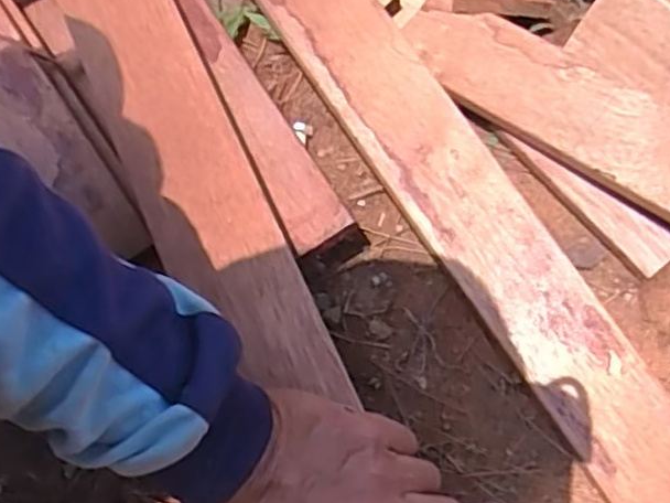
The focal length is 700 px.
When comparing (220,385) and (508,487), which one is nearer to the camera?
(220,385)

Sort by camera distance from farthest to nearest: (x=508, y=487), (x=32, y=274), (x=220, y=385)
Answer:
(x=508, y=487)
(x=220, y=385)
(x=32, y=274)

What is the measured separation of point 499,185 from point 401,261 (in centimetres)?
7.7

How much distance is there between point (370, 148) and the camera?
434 millimetres

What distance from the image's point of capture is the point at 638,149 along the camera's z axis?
1.381 ft

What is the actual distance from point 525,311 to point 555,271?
32 millimetres

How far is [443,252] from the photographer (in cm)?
41.1

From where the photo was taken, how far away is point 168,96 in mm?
433

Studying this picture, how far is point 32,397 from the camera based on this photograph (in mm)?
239

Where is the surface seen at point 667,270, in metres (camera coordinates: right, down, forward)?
(0.208, 0.012, 0.421)

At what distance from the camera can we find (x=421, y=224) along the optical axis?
0.421 metres

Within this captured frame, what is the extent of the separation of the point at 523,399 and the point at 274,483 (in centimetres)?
17.8

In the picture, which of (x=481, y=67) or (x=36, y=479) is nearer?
(x=36, y=479)

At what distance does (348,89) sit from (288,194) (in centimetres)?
8.0

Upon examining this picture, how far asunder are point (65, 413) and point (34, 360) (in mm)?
25

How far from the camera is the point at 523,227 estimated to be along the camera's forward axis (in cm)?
41.6

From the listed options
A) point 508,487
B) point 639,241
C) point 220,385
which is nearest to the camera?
point 220,385

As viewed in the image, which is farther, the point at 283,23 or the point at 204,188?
the point at 283,23

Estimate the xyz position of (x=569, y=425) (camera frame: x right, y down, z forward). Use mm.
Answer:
(133, 98, 375)

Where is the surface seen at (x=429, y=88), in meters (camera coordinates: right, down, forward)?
(0.060, -0.100, 0.449)

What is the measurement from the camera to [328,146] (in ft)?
1.591

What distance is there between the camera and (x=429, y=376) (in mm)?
416
